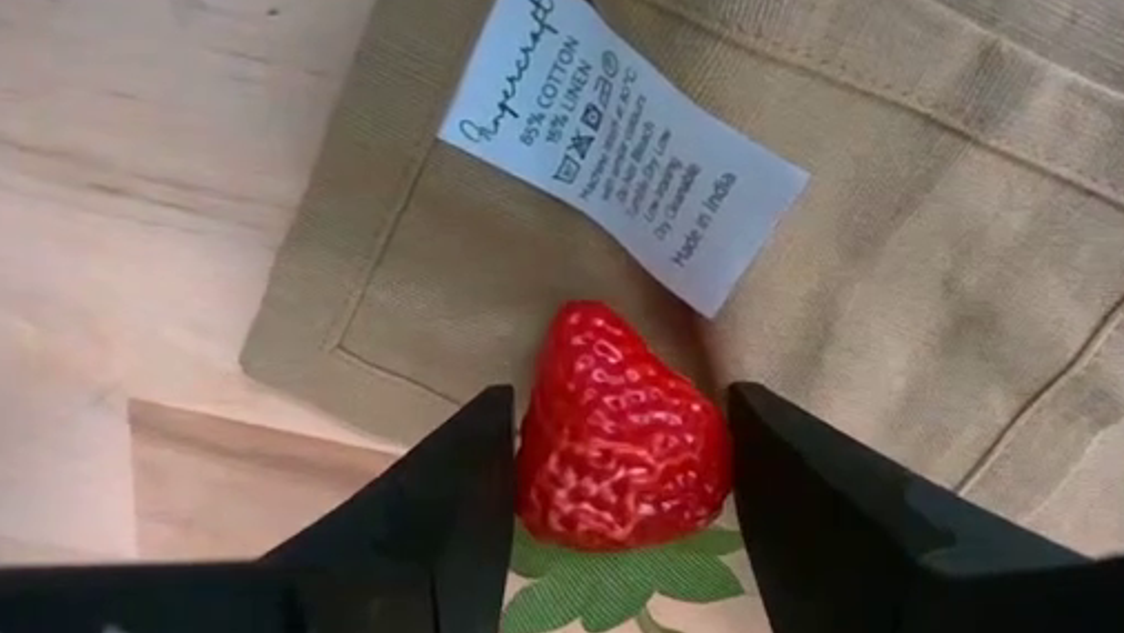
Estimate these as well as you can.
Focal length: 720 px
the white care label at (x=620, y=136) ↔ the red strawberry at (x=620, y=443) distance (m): 0.039
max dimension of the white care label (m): 0.044
